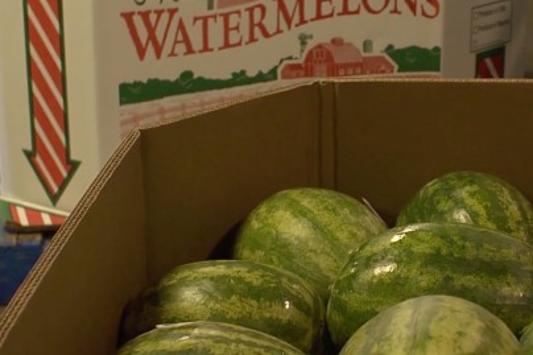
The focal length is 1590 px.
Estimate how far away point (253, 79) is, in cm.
358.9
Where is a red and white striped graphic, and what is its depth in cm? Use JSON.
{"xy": [46, 79], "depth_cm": 359.4}
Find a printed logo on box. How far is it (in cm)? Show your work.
Location: (272, 17)
Endpoints: (129, 33), (438, 15)
Apparent size = √((438 − 129)² + (33 − 15)²) = 310 px
Real size ≈ 69.3 cm
Depth = focal length × real size ÷ apparent size = 1590 × 69.3 ÷ 310 = 355.4 cm
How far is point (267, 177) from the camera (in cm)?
300.2
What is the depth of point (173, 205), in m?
2.834
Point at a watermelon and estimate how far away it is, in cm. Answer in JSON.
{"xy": [442, 272], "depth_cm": 255.8}
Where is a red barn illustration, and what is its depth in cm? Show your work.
Location: (337, 62)
Endpoints: (280, 67), (389, 60)
Apparent size = √((389 − 280)² + (67 − 60)²) = 109 px
Real size ≈ 25.1 cm
Depth = focal length × real size ÷ apparent size = 1590 × 25.1 ÷ 109 = 366.1 cm
